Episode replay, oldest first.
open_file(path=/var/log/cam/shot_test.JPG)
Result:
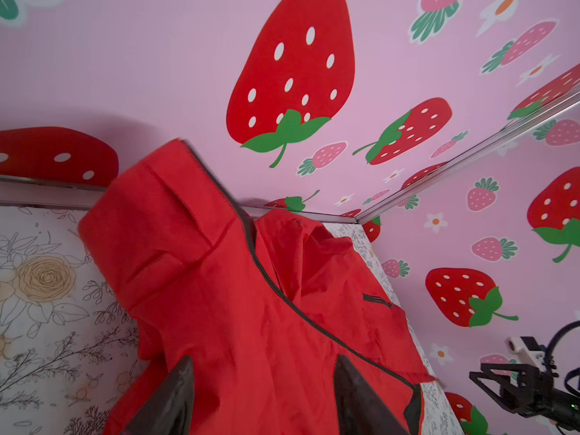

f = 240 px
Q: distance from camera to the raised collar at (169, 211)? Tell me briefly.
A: I'd say 17.9 centimeters.
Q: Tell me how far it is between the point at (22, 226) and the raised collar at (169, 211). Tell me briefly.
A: I get 15.0 centimeters.
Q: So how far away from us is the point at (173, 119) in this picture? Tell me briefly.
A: 23.5 centimeters from the camera.
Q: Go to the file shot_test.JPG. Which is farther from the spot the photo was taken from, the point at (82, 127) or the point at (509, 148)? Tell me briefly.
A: The point at (509, 148) is deeper.
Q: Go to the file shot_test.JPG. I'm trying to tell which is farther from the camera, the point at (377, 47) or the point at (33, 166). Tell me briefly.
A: The point at (377, 47), I'd say.
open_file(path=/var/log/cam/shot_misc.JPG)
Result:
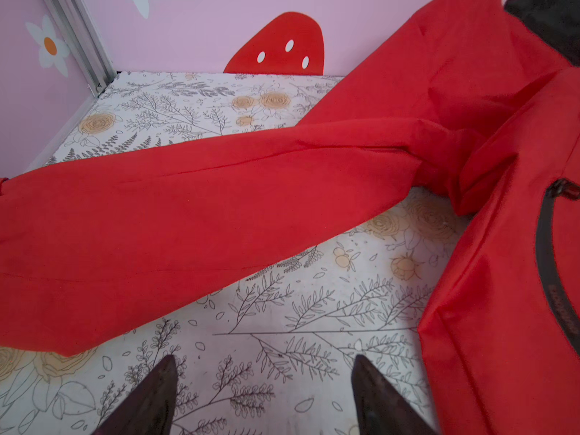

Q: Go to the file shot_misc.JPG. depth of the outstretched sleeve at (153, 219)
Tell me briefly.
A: Roughly 19.0 centimeters from the viewpoint.
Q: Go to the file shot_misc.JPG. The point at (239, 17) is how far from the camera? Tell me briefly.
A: The depth is 33.4 centimeters.
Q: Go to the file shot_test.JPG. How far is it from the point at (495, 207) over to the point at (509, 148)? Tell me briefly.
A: Around 15.6 centimeters, point to point.
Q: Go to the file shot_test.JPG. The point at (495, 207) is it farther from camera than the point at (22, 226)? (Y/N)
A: Y.
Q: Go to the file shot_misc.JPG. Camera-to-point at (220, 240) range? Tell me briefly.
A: Estimated at 18.4 centimeters.
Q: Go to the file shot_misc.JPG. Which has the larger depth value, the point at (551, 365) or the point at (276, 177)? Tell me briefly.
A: Farther: the point at (276, 177)
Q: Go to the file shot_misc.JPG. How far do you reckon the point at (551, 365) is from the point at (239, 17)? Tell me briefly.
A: Straight line: 43.6 centimeters.
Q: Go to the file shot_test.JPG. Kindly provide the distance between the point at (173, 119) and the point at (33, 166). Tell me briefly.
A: Roughly 13.4 centimeters.
